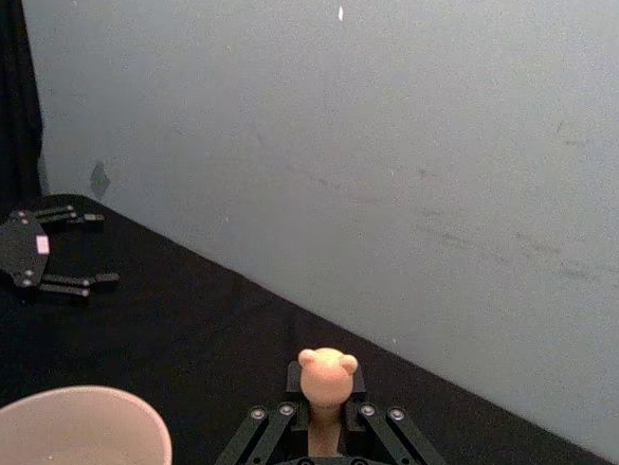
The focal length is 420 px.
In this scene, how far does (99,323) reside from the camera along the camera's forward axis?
47.4cm

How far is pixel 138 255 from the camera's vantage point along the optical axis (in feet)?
2.071

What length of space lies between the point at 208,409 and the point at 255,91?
0.376 m

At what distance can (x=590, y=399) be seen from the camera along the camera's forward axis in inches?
15.85

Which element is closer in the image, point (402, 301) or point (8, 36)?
point (402, 301)

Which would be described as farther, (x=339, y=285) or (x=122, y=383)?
(x=339, y=285)

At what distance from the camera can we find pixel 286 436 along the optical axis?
126mm

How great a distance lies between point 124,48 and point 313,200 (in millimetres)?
404

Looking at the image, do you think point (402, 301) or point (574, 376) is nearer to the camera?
point (574, 376)

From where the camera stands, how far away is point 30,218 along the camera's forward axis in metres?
0.363

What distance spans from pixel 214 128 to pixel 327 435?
513 millimetres

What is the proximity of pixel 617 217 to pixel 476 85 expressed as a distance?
6.61 inches

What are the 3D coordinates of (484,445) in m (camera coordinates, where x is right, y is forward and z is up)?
(0.167, 0.393, -0.203)

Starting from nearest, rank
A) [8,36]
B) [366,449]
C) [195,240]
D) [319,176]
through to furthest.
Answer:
1. [366,449]
2. [319,176]
3. [195,240]
4. [8,36]

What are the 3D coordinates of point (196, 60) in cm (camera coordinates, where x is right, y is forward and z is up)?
(-15.6, 57.4, 23.6)

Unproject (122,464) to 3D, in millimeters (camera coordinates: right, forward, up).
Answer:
(-133, 289, -165)

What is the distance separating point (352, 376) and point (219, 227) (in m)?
0.513

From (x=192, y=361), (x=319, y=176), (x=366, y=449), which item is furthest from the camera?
(x=319, y=176)

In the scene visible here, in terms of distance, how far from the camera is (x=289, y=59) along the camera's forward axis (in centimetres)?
49.4

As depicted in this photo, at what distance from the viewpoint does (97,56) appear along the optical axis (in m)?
0.689

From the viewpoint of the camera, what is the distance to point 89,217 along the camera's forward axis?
400mm

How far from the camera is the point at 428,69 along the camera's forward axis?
16.17 inches

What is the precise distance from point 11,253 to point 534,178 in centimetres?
45.6
